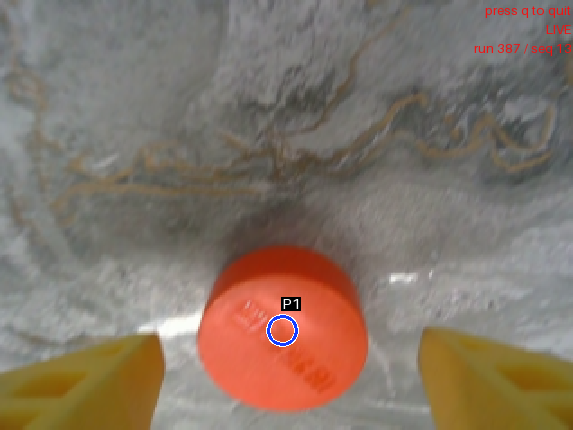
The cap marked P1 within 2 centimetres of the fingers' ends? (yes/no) yes
